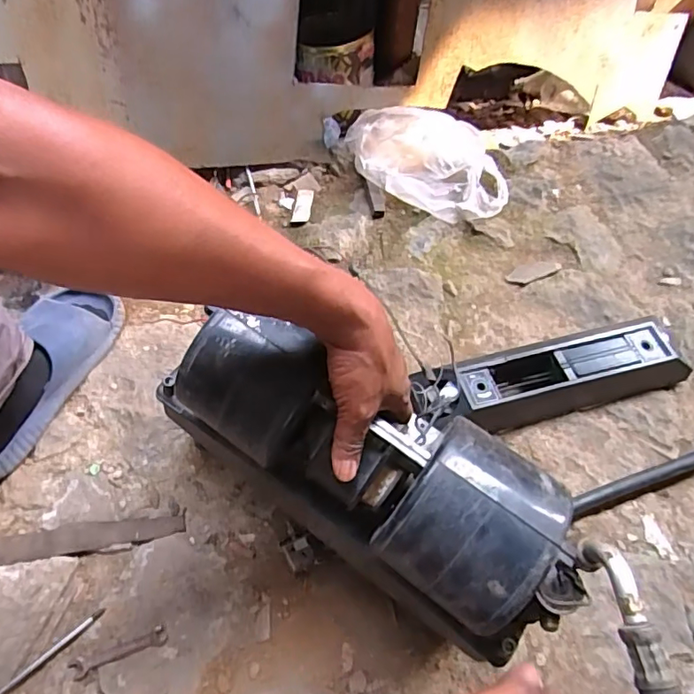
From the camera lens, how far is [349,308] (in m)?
0.361

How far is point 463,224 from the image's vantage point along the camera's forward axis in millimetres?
912

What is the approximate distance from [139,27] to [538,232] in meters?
0.682

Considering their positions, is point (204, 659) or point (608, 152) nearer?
point (204, 659)

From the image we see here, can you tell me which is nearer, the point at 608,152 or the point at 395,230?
the point at 395,230

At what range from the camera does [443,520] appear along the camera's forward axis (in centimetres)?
39.3

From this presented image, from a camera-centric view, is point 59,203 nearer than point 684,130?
Yes

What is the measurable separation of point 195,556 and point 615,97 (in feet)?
3.564

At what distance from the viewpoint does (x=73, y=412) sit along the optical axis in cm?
69.0

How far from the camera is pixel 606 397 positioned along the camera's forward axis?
30.57 inches

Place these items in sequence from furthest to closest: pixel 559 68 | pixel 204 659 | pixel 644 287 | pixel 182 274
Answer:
1. pixel 559 68
2. pixel 644 287
3. pixel 204 659
4. pixel 182 274

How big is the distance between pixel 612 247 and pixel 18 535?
0.951m

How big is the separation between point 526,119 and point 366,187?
1.297 ft

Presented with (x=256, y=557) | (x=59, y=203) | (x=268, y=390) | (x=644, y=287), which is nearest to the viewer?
(x=59, y=203)

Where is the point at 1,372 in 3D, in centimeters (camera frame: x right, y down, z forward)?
(-37.0, 2.7, 56.1)

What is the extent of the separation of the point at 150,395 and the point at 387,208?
49.2 cm

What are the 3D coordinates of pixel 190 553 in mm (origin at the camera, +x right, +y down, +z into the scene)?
(-184, 243, 633)

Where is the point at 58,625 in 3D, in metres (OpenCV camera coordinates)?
(-0.316, 0.305, 0.582)

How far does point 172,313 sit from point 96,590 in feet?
1.218

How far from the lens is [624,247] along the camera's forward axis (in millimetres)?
926

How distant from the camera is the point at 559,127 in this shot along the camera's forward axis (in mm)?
1062

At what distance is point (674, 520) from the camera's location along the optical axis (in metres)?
0.711

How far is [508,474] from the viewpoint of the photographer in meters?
0.414
